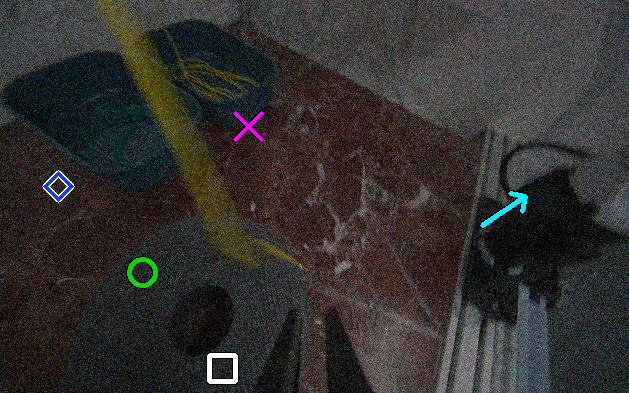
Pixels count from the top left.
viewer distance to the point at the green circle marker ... 8.4 inches.
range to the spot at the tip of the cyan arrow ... 10.8 inches.
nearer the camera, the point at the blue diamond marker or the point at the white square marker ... The point at the white square marker.
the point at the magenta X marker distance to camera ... 16.7 inches.
